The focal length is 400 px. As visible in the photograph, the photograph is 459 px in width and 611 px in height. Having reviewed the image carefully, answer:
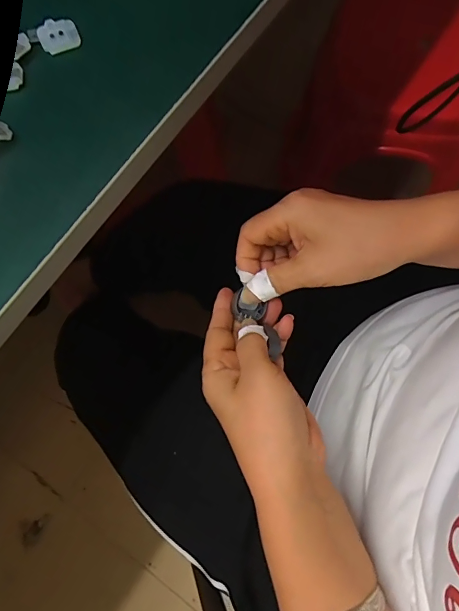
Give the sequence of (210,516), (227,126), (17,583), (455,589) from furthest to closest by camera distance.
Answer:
(227,126), (17,583), (210,516), (455,589)

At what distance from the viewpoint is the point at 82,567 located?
2.780 ft

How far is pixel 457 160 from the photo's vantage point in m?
0.636

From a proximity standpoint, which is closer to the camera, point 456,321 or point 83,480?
point 456,321

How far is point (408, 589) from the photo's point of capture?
0.788 feet

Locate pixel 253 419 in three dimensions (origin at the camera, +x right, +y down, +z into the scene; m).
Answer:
(0.015, 0.068, 0.241)

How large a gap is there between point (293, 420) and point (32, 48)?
26.6 cm

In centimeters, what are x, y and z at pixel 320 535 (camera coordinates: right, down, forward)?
(5.2, 13.1, 22.9)

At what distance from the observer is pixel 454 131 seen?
1.966ft

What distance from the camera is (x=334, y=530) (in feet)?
0.780

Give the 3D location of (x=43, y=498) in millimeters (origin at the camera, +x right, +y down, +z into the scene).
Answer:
(-405, 420, 875)

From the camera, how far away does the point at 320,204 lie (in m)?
0.264

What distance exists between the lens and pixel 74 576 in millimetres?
843

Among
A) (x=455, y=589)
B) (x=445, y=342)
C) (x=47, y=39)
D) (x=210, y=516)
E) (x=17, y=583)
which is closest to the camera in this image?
(x=455, y=589)

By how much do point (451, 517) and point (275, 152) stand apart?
38.77 inches

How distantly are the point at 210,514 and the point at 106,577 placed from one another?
601 millimetres

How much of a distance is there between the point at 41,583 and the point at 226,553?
0.674 meters

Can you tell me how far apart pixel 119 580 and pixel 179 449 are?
1.955 ft

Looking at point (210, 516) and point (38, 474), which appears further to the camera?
point (38, 474)

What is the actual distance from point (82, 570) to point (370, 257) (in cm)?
92.2

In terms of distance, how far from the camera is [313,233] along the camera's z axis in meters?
0.265

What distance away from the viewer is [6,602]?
0.821 metres

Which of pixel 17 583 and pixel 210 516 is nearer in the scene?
pixel 210 516
